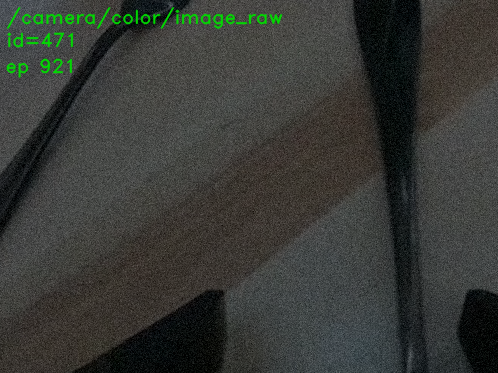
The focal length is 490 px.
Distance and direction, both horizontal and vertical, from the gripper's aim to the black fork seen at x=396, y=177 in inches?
0.4 right / 1.2 up
